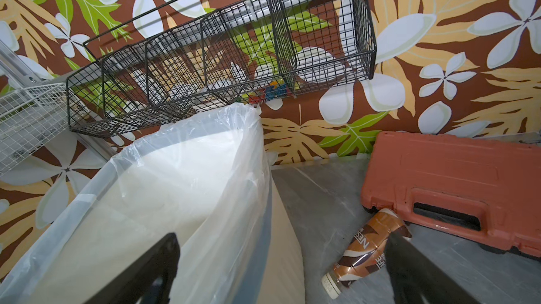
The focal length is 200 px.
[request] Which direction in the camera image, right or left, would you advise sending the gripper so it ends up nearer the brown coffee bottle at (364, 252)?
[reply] right
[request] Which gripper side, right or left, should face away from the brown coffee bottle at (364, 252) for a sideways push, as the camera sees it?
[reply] left
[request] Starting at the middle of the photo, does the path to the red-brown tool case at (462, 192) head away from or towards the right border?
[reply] towards
